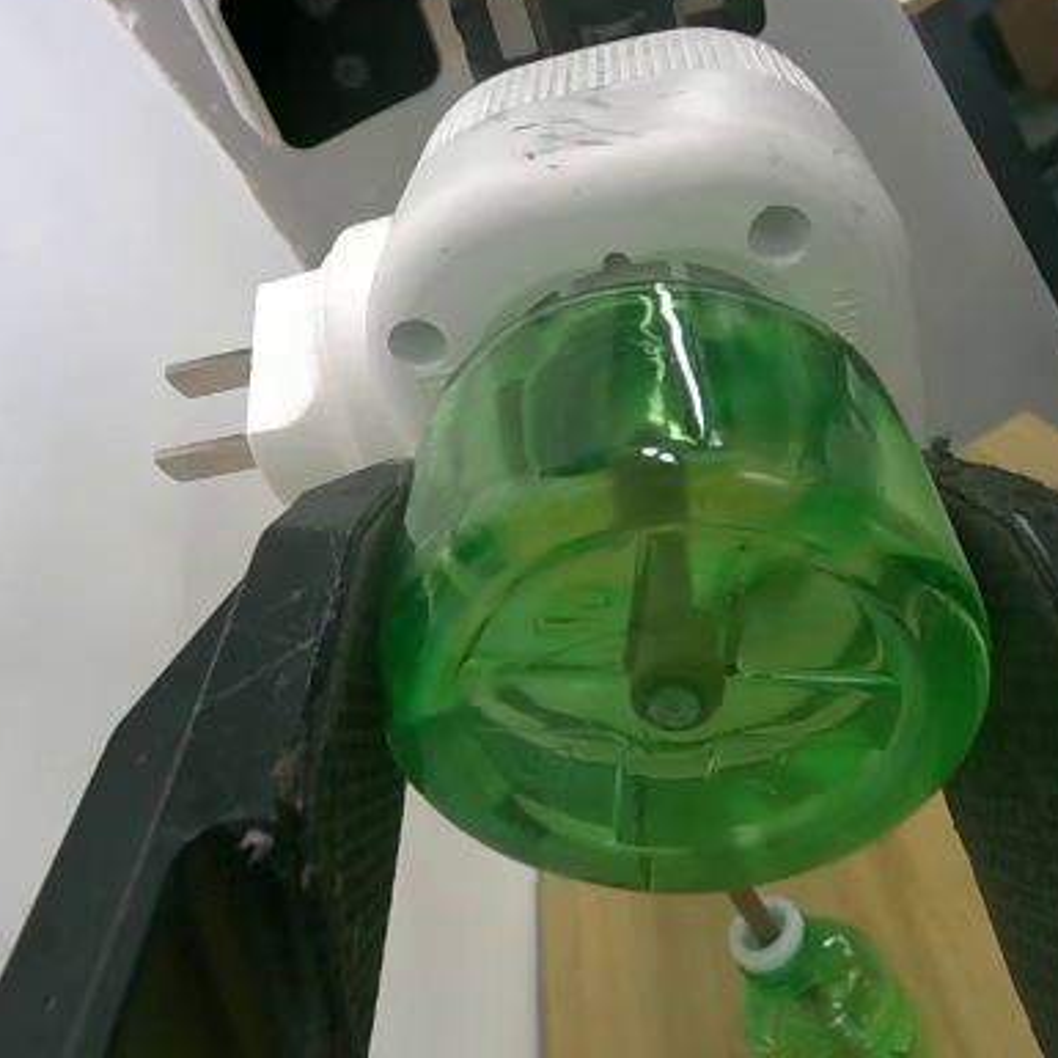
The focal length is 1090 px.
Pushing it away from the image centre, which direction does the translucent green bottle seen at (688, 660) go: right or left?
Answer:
right
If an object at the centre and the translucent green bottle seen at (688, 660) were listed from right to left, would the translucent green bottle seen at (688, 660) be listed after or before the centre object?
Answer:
before
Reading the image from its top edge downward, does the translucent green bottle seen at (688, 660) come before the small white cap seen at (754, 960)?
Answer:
yes
